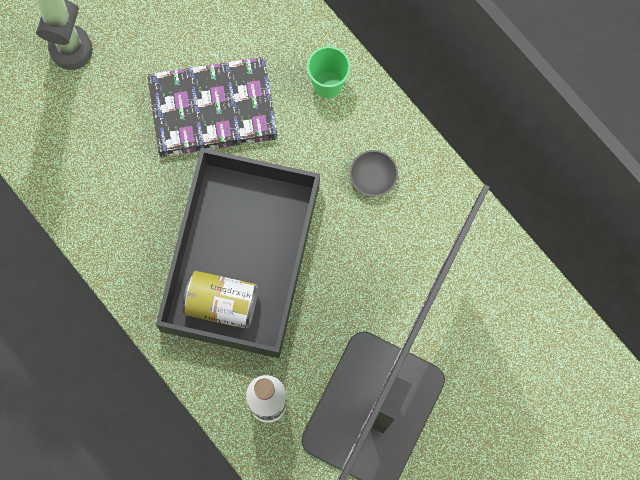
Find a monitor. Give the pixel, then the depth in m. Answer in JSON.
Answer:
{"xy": [363, 388], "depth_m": 2.085}

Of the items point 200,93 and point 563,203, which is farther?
point 563,203

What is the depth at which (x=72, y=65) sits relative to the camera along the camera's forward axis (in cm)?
218.4

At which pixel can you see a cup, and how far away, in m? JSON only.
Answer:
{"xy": [328, 71], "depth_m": 2.209}

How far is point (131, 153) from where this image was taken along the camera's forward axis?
217.7 centimetres

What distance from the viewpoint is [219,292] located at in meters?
2.049

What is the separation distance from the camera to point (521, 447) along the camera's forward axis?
2077 mm

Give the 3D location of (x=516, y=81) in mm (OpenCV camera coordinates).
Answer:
(330, -266, 2159)

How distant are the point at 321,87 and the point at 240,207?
24.2cm

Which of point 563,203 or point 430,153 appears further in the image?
point 563,203

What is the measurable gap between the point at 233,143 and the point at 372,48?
2.143 feet

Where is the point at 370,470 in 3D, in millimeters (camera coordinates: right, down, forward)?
(81, 368, 2056)

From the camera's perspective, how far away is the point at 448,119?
8.551 ft

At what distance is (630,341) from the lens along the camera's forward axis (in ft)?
8.455

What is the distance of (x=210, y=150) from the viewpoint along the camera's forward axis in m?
2.102

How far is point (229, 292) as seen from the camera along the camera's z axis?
2.050 meters

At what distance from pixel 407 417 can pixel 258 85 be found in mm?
607

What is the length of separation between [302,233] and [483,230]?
1.028 feet
